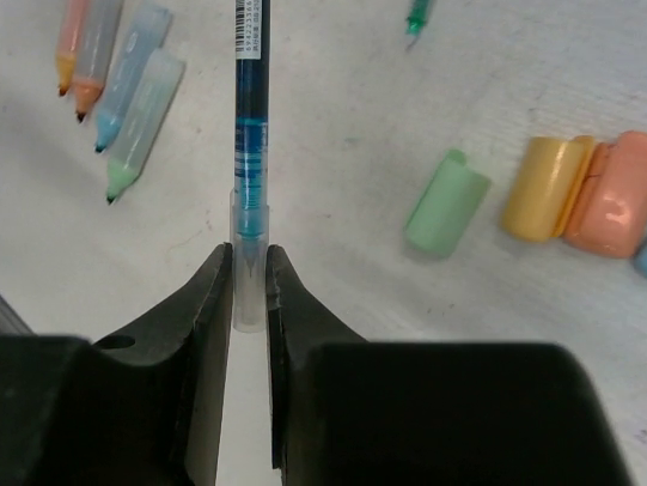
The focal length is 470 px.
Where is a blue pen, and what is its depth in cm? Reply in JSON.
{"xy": [148, 25], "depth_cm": 28.5}
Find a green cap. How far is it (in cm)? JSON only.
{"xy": [455, 193], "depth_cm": 18.9}
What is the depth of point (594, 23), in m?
0.182
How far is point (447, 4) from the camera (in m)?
0.209
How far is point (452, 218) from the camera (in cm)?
19.3
